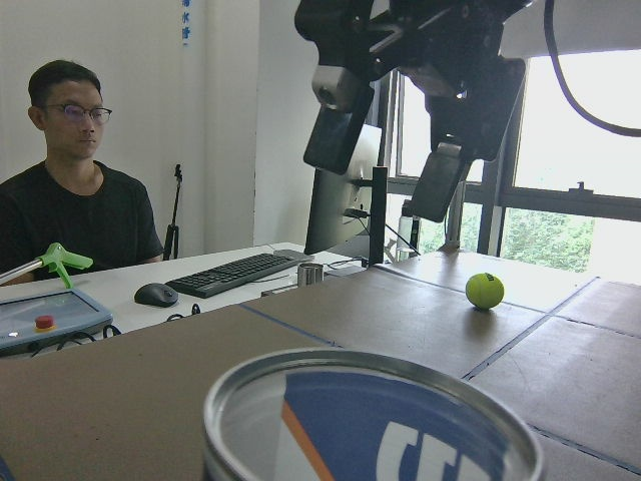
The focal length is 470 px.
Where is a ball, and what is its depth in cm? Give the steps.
Pixel: (484, 288)
Opposite edges: (466, 291), (503, 291)
Span in the image = 503 - 466 = 37 px
Physical span ≈ 6.3 cm
Distance = focal length · physical span / span in the image = 470 · 6.3 / 37 = 80.0 cm
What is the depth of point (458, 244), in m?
1.365
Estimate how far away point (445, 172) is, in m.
0.316
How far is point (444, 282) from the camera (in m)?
1.025
